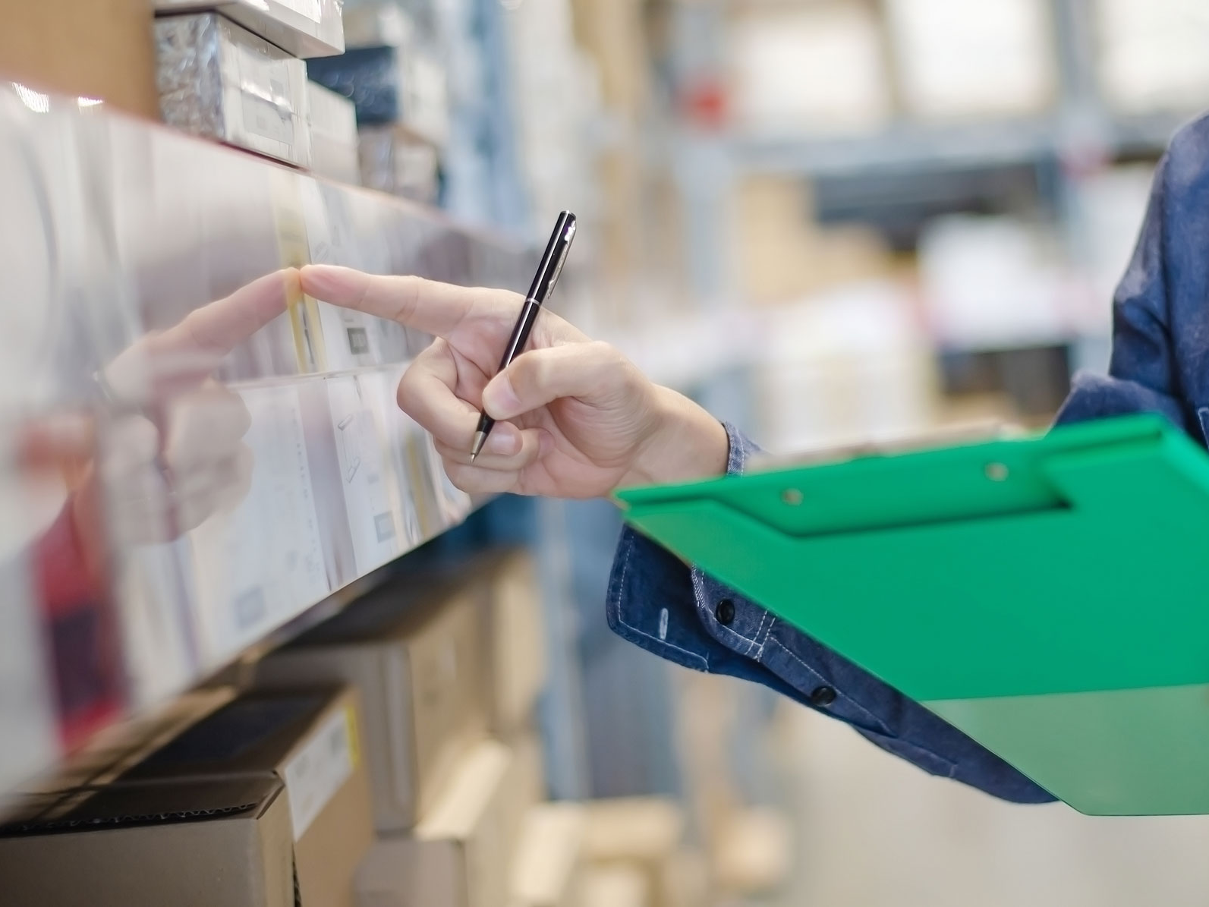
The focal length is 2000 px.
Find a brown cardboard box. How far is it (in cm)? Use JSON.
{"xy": [400, 684], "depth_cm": 119.1}
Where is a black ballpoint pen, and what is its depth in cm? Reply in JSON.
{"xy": [532, 308], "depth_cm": 100.3}
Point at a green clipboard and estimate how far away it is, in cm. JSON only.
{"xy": [1054, 604], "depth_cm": 88.3}
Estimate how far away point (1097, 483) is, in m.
0.80
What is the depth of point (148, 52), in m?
0.93
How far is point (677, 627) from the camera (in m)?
1.19
